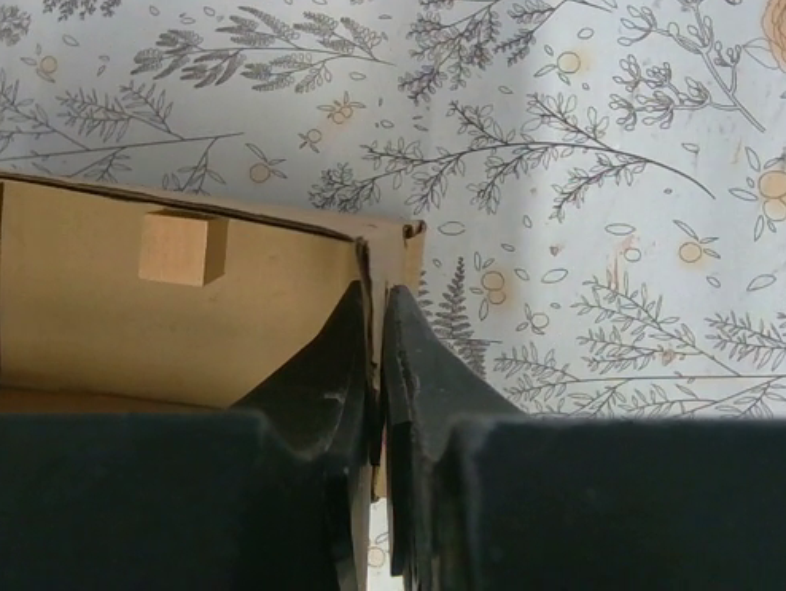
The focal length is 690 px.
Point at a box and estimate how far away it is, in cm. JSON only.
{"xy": [56, 320], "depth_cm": 28.2}
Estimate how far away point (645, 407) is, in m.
0.272
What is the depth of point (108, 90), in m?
0.298
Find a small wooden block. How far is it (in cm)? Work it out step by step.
Position in the image: (182, 255)
Edges: (142, 245), (225, 252)
Span in the image = √((225 − 142)² + (252 − 245)²) = 83 px
True span ≈ 3.0 cm
Depth = focal length × true span / span in the image = 690 × 3.0 / 83 = 24.9 cm
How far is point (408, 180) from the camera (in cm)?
28.4
